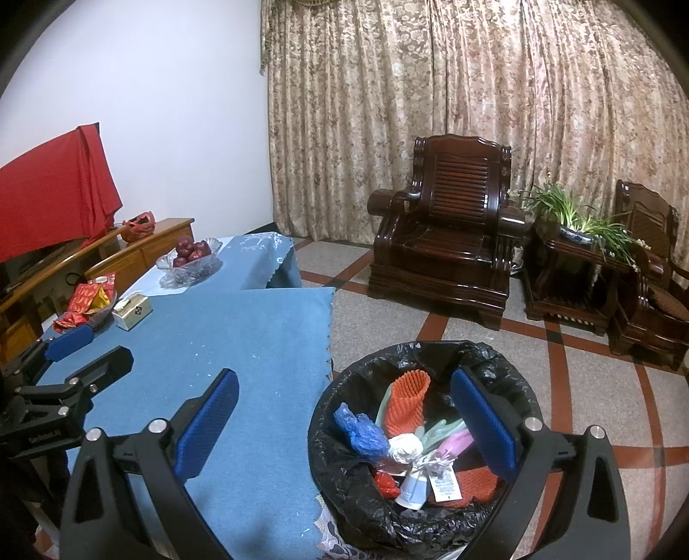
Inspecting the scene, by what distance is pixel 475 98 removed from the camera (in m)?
1.343

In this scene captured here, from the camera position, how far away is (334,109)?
1930 mm

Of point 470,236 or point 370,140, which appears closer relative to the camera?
point 470,236

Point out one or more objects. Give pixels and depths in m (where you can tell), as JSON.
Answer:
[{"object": "tiled floor", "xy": [581, 374]}, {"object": "blue cloth", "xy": [240, 345], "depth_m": 0.530}, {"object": "tissue box", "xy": [133, 311], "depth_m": 0.589}, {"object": "black-lined trash bin", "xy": [340, 465], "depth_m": 0.272}]

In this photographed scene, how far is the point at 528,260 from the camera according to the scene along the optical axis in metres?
1.533

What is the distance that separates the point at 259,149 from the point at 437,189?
1807 mm

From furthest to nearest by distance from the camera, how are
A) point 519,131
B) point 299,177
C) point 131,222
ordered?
1. point 299,177
2. point 519,131
3. point 131,222

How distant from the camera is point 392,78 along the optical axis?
1.550 meters

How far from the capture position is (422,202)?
172.3 centimetres

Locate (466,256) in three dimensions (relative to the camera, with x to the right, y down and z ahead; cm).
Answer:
(62.2, -19.1, 124.2)

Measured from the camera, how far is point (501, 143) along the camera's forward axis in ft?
4.666

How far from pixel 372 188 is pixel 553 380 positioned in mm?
1967

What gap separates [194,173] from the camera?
5.800ft

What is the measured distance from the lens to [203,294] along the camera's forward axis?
0.724 m

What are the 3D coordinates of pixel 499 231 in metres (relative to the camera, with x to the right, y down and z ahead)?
(0.723, -0.289, 1.059)

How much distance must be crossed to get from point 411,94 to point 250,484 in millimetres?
2283

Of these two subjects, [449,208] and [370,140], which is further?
[370,140]

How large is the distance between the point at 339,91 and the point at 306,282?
1711 millimetres
